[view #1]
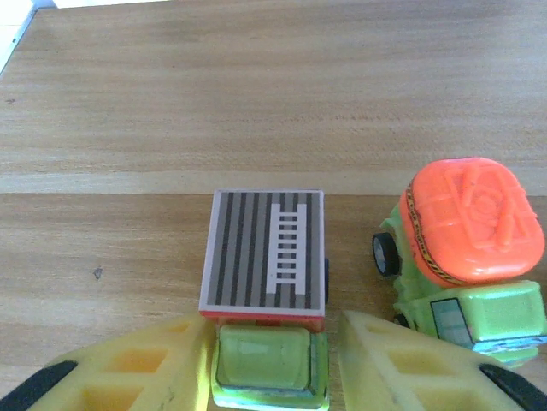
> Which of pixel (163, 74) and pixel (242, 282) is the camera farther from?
Pixel (163, 74) is farther.
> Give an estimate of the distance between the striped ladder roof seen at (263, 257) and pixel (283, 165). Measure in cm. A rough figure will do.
They're about 6 cm apart.
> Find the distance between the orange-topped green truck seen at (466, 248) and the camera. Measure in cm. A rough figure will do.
Depth: 7 cm.
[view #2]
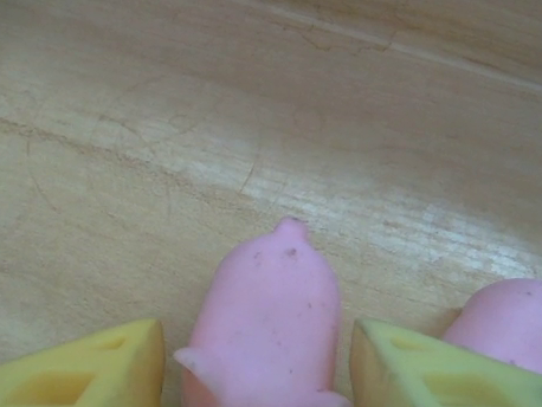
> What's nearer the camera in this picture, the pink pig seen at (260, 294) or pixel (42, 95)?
The closer one is the pink pig seen at (260, 294).
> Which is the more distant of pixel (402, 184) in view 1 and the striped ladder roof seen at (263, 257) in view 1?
My answer is pixel (402, 184) in view 1.
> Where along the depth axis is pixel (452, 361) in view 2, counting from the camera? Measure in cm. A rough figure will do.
Looks like 8 cm.
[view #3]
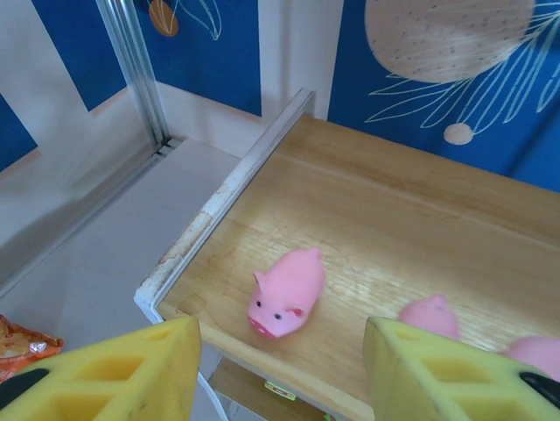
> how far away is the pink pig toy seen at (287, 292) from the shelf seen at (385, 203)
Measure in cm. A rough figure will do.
Around 11 cm, point to point.
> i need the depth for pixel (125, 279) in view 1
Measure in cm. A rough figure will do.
It's roughly 11 cm from the lens.
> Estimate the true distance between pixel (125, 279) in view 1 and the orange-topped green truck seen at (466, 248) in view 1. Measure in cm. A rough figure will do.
Around 10 cm, point to point.
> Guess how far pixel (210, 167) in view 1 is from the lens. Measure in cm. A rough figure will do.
Approximately 13 cm.
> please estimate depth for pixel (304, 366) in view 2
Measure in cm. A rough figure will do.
About 8 cm from the camera.
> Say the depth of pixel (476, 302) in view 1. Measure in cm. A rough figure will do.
Maybe 7 cm.
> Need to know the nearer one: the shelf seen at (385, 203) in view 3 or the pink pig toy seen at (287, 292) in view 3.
The pink pig toy sits closer.
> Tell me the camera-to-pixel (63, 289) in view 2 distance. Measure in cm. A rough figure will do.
That's 11 cm.
